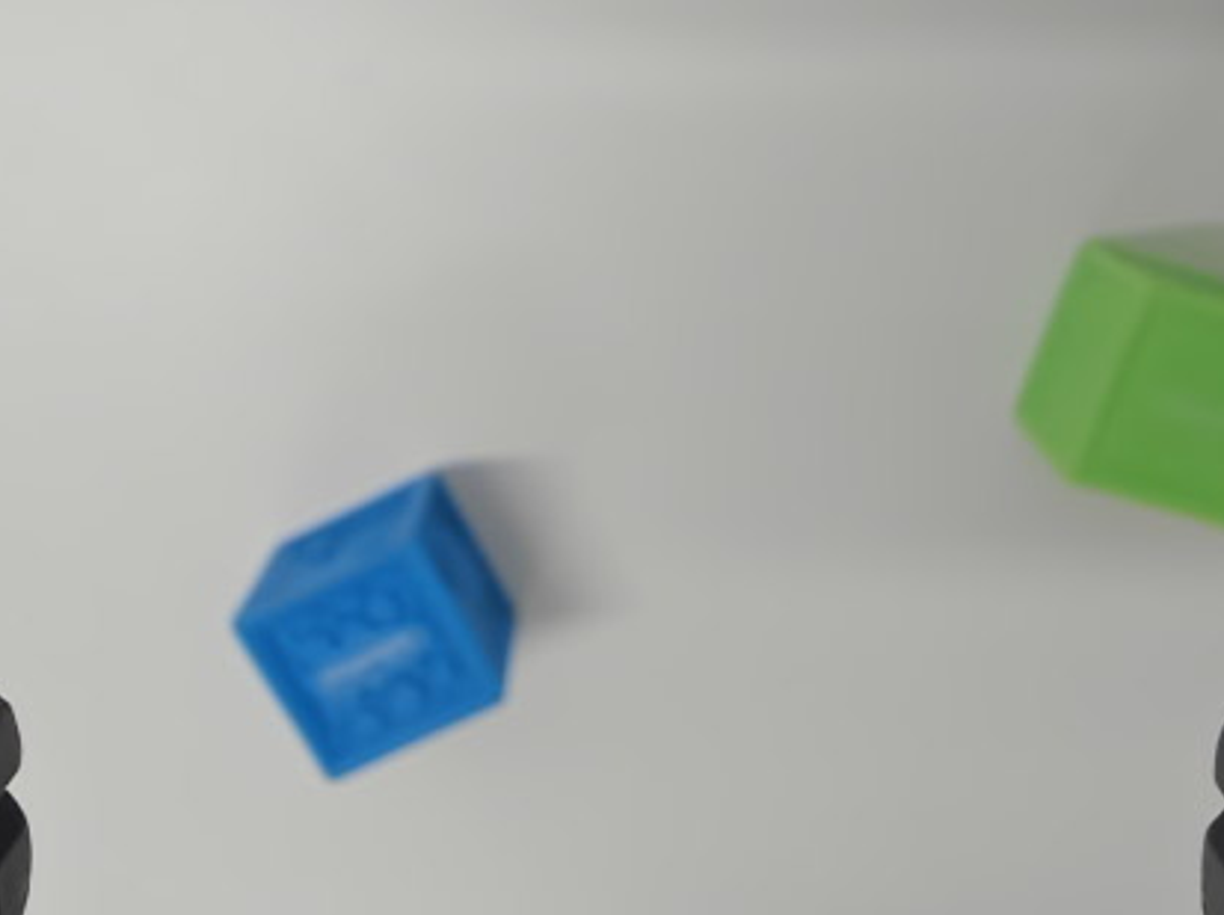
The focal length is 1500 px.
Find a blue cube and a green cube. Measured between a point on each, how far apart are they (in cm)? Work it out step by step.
Blue cube: at (380, 620), depth: about 39.3 cm
Green cube: at (1178, 383), depth: about 37.5 cm
Offset across the image: about 21.1 cm
Depth offset = 39.3 - 37.5 = 1.8 cm
Total distance = sqrt(offset across the image^2 + depth offset^2) = sqrt(21.1^2 + 1.8^2) = 21.2 cm
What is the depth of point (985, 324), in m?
0.426
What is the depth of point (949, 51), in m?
0.407
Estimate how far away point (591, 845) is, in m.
0.467
